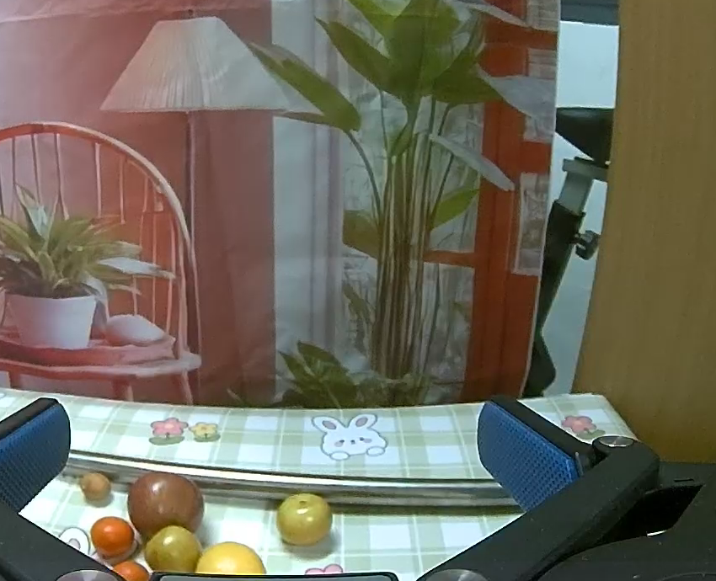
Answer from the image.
### How far away does the checked tabletop at column 387, row 429 sit from the point where this was shot (mm)?
~690 millimetres

### I want to know how far the surface at column 91, row 427 is from the camera. Give it in mm.
~651 millimetres

### Estimate depth: the surface at column 88, row 130. Give it in mm.
~744 millimetres

### Does the surface at column 533, row 225 fall at a range of less than 2000 millimetres from the camera? Write 1 for yes and 0 for no.
1

### Work out which of the surface at column 266, row 373 and the surface at column 541, row 14 is closer to the camera.
The surface at column 541, row 14

### Less than 440 millimetres from the camera: is that where the surface at column 454, row 87 is? Write 1 for yes and 0 for no.
0

### Under 300 millimetres from the camera, the surface at column 545, row 55? Write 1 for yes and 0 for no.
0

### Measure how far the checked tabletop at column 387, row 429 and the surface at column 541, row 14 are from each other. Give it in mm.
~560 millimetres

